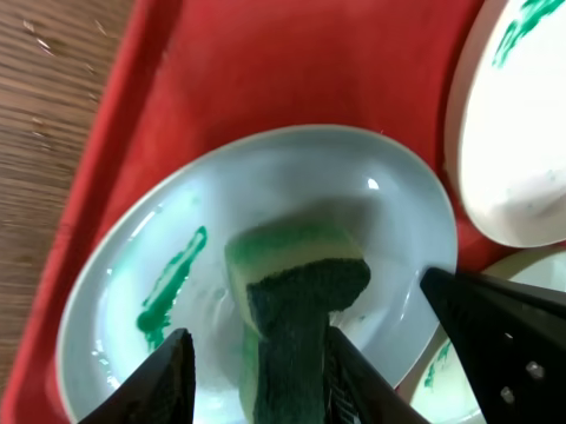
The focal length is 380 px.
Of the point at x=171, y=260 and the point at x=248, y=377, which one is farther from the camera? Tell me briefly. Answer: It would be the point at x=248, y=377.
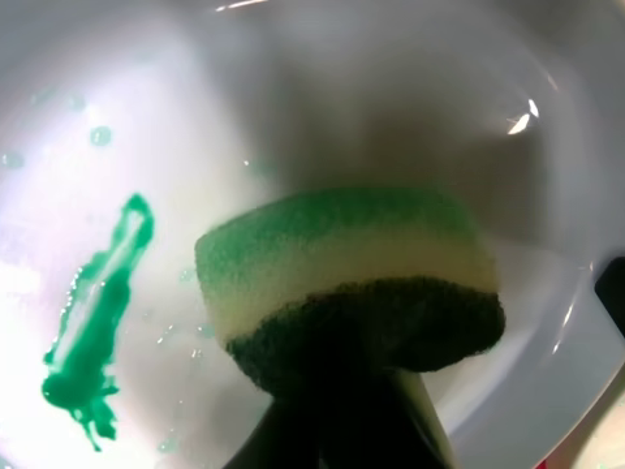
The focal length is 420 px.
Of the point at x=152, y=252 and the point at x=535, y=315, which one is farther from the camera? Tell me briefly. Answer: It would be the point at x=535, y=315.
